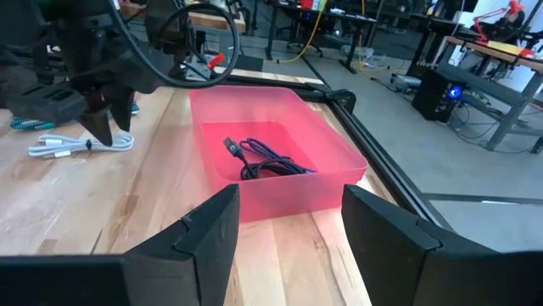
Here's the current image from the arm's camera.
To line the gripper up with the pink bin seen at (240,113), it needs to move 3 in left.
The pink bin lies ahead of the gripper tips, along the gripper axis, by 16 in.
